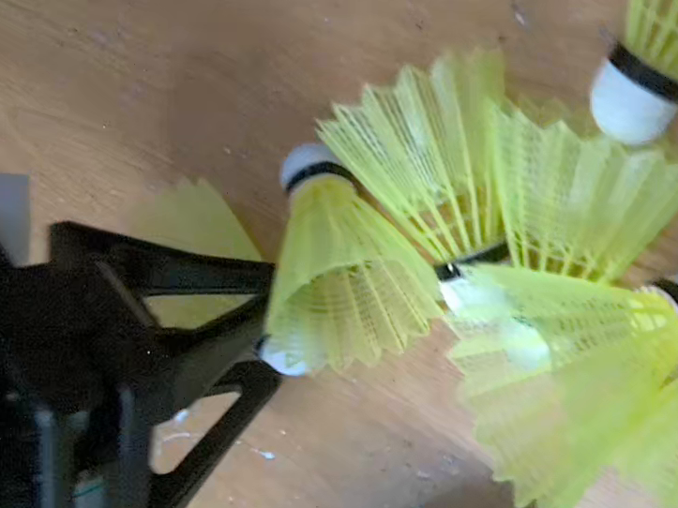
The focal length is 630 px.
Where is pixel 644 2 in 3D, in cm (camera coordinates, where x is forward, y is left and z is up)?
(18.2, -9.2, 7.0)

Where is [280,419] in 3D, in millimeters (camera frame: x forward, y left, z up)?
(274, 23, -67)

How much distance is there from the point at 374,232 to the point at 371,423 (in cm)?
7.8

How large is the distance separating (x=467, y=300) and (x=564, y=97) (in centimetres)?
7.5

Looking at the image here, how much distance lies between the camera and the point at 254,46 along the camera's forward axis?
291 mm

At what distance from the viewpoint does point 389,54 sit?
0.819 ft

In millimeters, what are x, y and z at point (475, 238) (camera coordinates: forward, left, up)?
(195, -44, 4)

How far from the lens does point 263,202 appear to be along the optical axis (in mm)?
284

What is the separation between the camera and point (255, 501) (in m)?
0.28

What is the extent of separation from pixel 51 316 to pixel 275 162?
0.13 meters

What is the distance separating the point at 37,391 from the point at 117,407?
0.78 inches

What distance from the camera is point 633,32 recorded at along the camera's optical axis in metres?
0.18

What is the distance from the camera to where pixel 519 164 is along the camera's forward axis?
0.579 feet

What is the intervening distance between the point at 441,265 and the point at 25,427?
0.12 m

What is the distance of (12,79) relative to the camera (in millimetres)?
397

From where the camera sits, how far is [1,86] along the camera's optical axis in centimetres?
40.3

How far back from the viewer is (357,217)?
214 mm

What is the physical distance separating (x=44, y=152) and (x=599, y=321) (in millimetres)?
317
